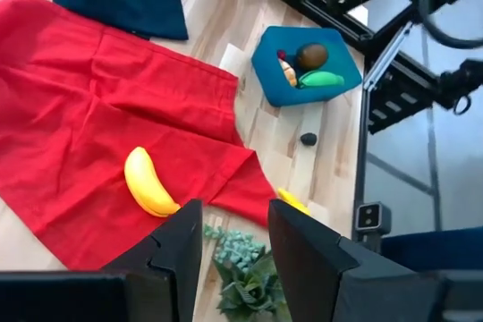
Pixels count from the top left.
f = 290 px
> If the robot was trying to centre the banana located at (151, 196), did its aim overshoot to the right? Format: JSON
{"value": "yes"}
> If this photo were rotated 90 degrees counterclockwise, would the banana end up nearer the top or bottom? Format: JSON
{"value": "bottom"}
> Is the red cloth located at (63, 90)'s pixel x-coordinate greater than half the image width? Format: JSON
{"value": "no"}
